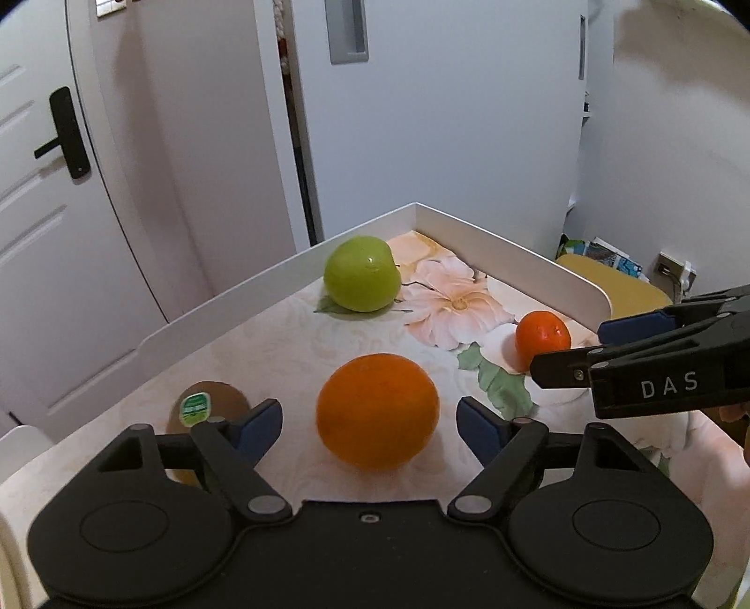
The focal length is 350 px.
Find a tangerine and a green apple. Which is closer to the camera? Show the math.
Tangerine: at (378, 406), depth ≈ 15.0 cm
Green apple: at (360, 278), depth ≈ 23.5 cm
Depths: 15.0 < 23.5
Closer: tangerine
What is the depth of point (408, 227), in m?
0.32
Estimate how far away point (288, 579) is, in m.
0.04
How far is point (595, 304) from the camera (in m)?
0.21
